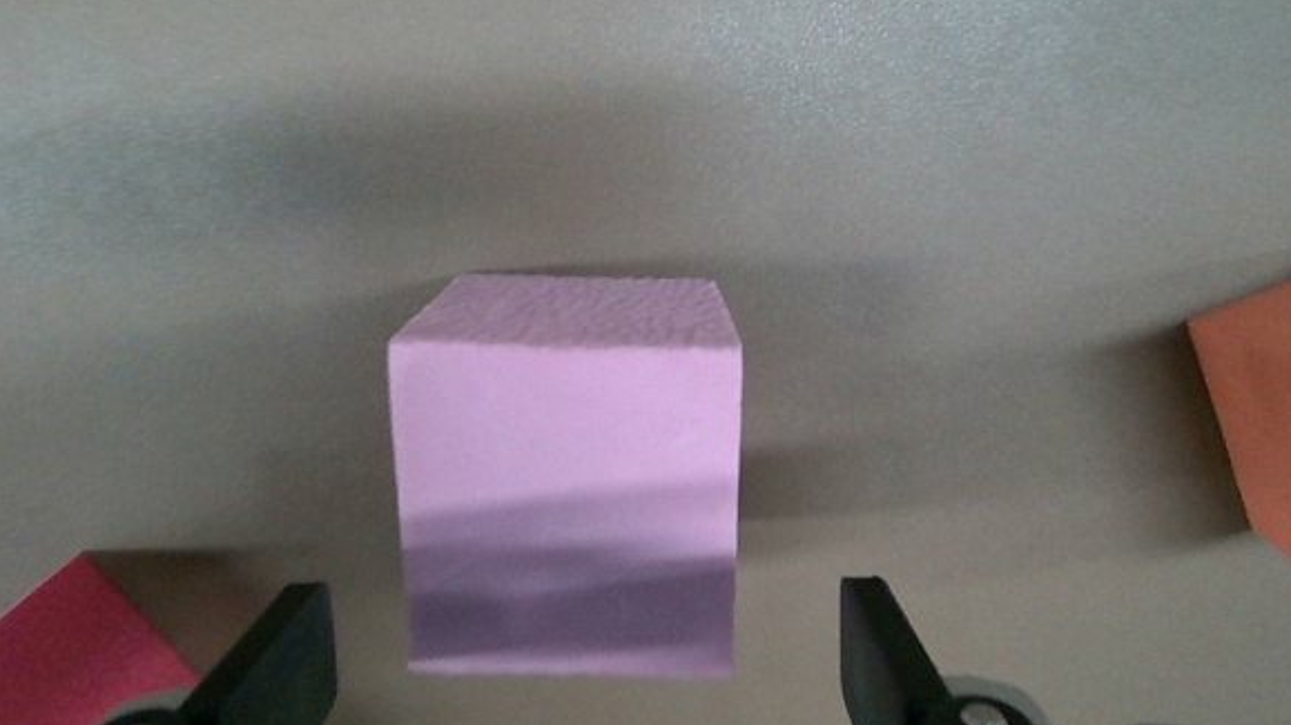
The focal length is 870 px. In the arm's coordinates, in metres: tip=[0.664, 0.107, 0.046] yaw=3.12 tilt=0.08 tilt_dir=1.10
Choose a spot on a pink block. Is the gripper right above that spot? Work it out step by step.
Pink block: pixel (567, 494)
Spot straight below the gripper: (588, 590)
Gap right in the picture ≈ -0.002 m
Gap up in the picture ≈ 0.025 m
Picture right, in the arm's axes = (cos(yaw), sin(yaw)) = (cos(3.12), sin(3.12)) = (-1.000, 0.022)
Picture up, in the arm's axes = (-sin(yaw), cos(yaw)) = (-0.022, -1.000)
Move = gap right × picture right + gap up × picture up = -0.002 × (-1.000, 0.022) + 0.025 × (-0.022, -1.000) = (0.001, -0.025) m
New position = tip + move = (0.664, 0.107) + (0.001, -0.025) = (0.665, 0.082) m
Length of the move = √(0.001² + (-0.025)²) = 0.025 m
Lined up (within 0.02 m)? 0.025 ≥ 0.02, so no
